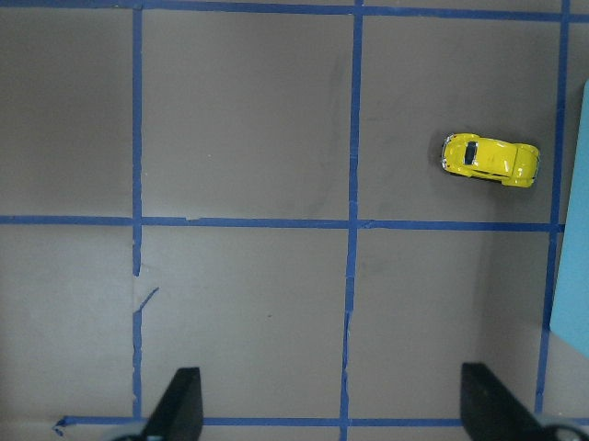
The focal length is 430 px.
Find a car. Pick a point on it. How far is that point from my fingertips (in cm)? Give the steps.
Where the fingertips would meet: pixel (327, 374), depth ≈ 16.0 cm
Car: pixel (471, 155), depth ≈ 46.0 cm
Forward = object depth − fingertip depth = 46.0 − 16.0 = 30.0 cm
Right of the fingertips ≈ 17.6 cm
Down from the fingertips ≈ -12.7 cm
Total distance = √(forward² + right² + down²) = √(30.0² + 17.6² + (-12.7)²) = 37.0 cm
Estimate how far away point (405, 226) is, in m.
0.497
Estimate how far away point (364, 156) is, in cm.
48.9
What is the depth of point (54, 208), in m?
0.483
